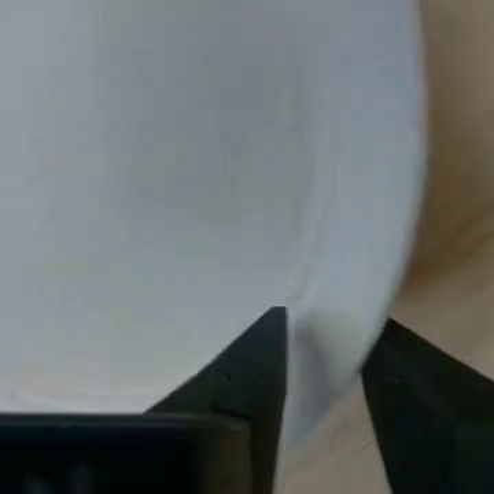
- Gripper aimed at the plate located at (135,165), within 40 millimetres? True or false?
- False.
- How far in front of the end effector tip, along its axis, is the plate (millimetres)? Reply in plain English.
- Moving straight along its axis, the tool tip reaches the level of the plate after 20 millimetres.
